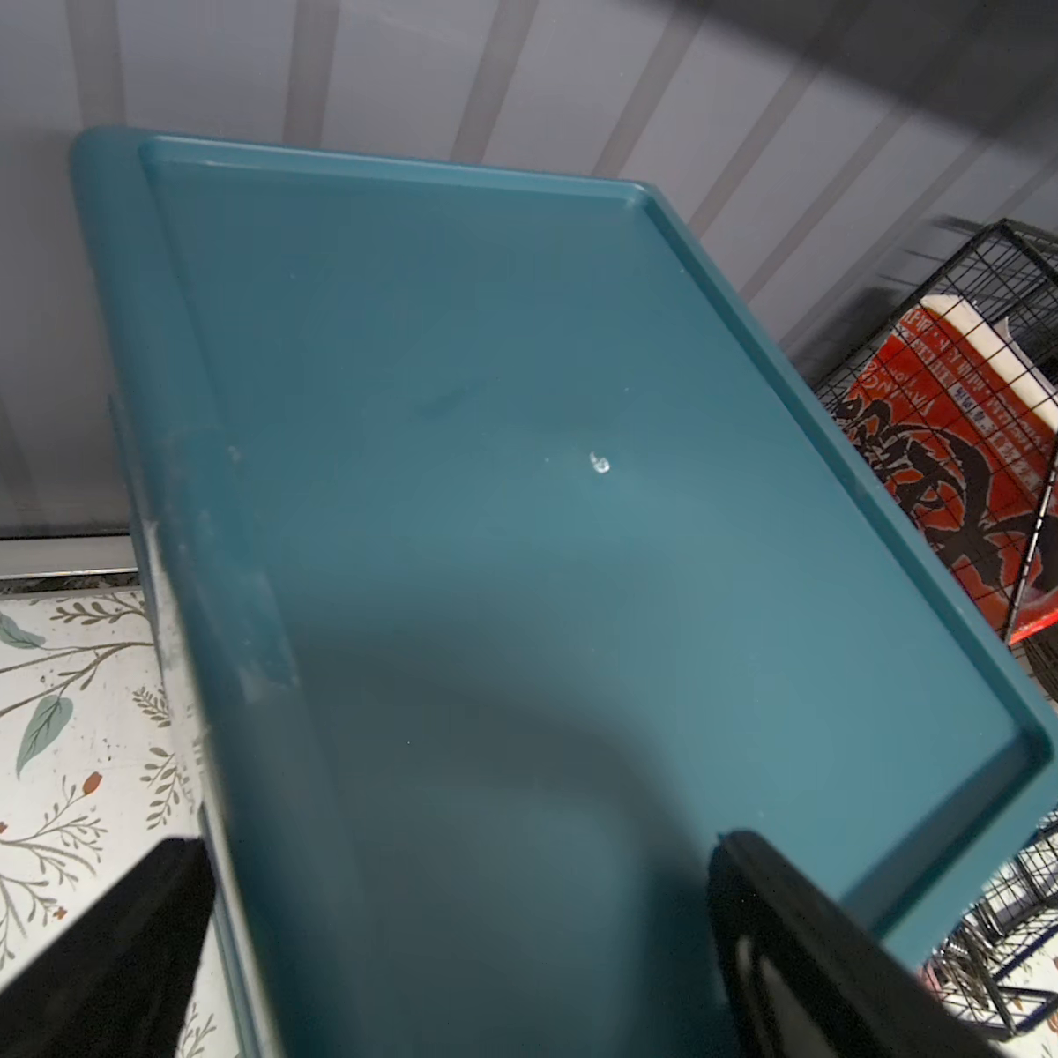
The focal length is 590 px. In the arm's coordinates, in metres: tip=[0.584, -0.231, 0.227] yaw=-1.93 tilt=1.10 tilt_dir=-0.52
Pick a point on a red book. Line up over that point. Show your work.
Red book: at (947, 413)
Where the gripper would land: (449, 862)
Error right in the picture ~ 0.267 m
Error up in the picture ~ 0.196 m
Picture right, in the arm's axes = (cos(yaw), sin(yaw)) = (cos(-1.93), sin(-1.93)) = (-0.352, -0.936)
Picture up, in the arm's axes = (-sin(yaw), cos(yaw)) = (0.936, -0.352)
Move = error right * picture right + error up * picture up = 0.267 * (-0.352, -0.936) + 0.196 * (0.936, -0.352) = (0.089, -0.319) m
Target = tip + move = (0.584, -0.231) + (0.089, -0.319) = (0.673, -0.550) m
Length of the move = sqrt(0.089**2 + (-0.319)**2) = 0.331 m
Already lined up (within 0.02 m)? 0.331 >= 0.02, so no
